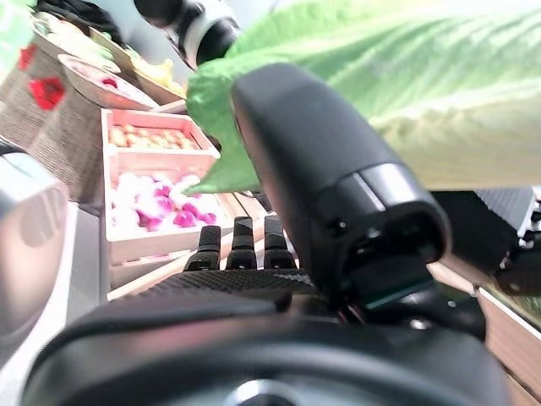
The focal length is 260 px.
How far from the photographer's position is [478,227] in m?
0.158

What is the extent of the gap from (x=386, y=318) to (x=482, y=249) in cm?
14.7

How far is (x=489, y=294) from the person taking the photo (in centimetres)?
34.5

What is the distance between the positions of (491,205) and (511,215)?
0.037 ft

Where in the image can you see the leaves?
[405,94]

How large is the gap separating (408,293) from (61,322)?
100.5cm

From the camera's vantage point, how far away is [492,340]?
1.107 feet

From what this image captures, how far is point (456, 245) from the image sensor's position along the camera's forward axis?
6.46 inches

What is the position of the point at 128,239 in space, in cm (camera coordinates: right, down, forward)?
(-26.6, 7.8, 48.8)

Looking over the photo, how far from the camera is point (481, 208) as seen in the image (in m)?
0.160

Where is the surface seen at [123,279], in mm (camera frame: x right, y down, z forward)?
(-293, 165, 522)

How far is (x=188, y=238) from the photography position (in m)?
0.568

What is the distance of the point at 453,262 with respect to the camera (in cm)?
16.6

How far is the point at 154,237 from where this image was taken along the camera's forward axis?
515 millimetres
